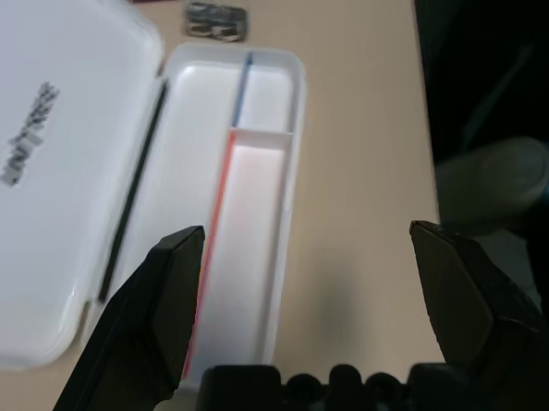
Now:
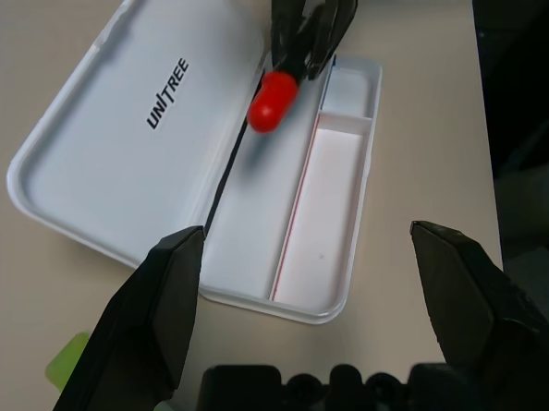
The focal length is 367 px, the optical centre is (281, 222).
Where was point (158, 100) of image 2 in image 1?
[15, 147]
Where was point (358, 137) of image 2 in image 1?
[280, 152]
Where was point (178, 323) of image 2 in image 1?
on the gripper
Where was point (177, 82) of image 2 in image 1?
[44, 117]
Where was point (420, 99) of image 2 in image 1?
[351, 97]
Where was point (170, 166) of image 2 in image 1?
[45, 224]
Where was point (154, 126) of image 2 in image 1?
[14, 181]
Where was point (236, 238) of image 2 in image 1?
hidden
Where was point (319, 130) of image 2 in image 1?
[235, 148]
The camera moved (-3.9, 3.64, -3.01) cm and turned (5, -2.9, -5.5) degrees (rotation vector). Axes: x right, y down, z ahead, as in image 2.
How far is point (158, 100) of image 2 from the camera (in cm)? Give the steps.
Same point in image 1: (15, 147)
Lens distortion: small
Corrected for the turn = (15, 147) rotated by (-5, 2.9, 5.5) degrees = (53, 159)
Shift in x = 53 - 158 = -105 px
Pixels from centre = 53 - 281 = -228 px
Depth = (focal length · move right - pixels from centre · move ahead) / shift = (367 · (-3.9) - (-228) · (-3.01)) / (-105) = (-1431.3 - 686.28) / (-105) = -2117.58 / (-105) = 20.2 cm
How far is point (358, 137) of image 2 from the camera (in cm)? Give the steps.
Same point in image 1: (280, 152)
Lens distortion: small
Corrected for the turn = (280, 152) rotated by (-5, 2.9, 5.5) degrees = (304, 186)
Shift in x = 304 - 358 = -54 px
Pixels from centre = 304 - 281 = 23 px
Depth = (focal length · move right - pixels from centre · move ahead) / shift = (367 · (-3.9) - 23 · (-3.01)) / (-54) = (-1431.3 - (-69.23)) / (-54) = -1362.07 / (-54) = 25.2 cm
